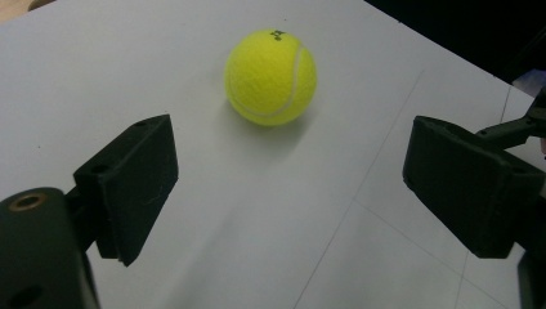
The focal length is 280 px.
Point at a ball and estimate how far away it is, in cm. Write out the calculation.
Position in the image: (271, 77)
Endpoints: (237, 44), (303, 111)
Size in pixels = sqrt((303 - 237)^2 + (111 - 44)^2) = 94 px
True size ≈ 6.3 cm
Depth = focal length * true size / size in pixels = 280 * 6.3 / 94 = 18.8 cm
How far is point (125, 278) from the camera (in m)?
0.15
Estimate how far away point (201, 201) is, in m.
0.18
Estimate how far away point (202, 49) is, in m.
0.25
